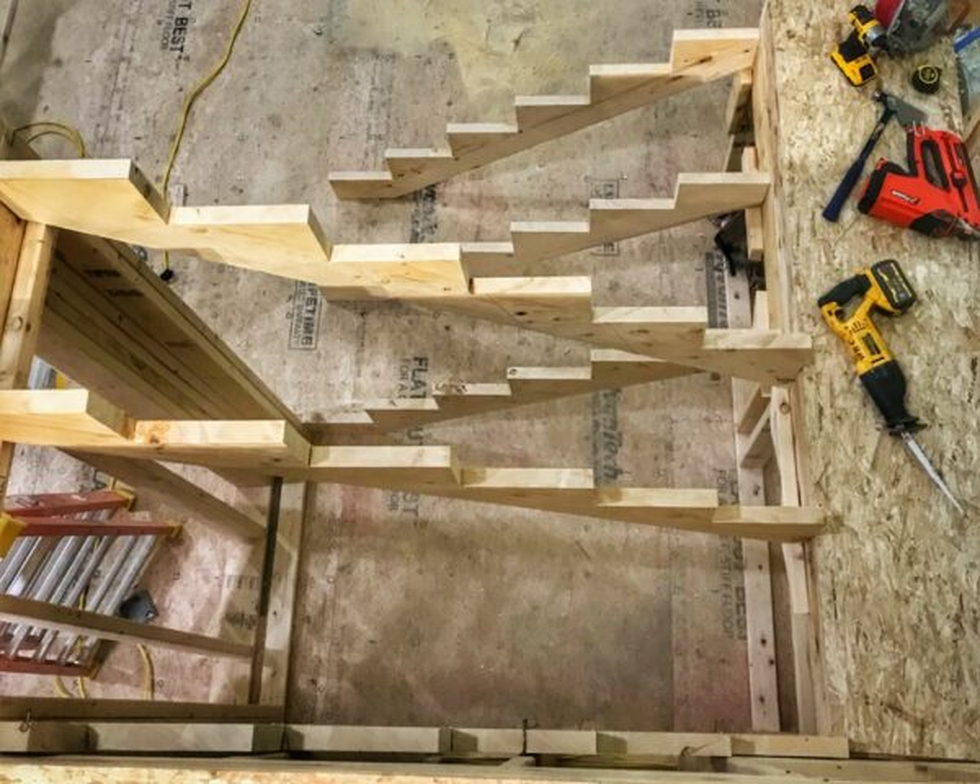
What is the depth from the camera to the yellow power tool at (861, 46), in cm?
238.9
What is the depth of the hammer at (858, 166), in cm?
232.4
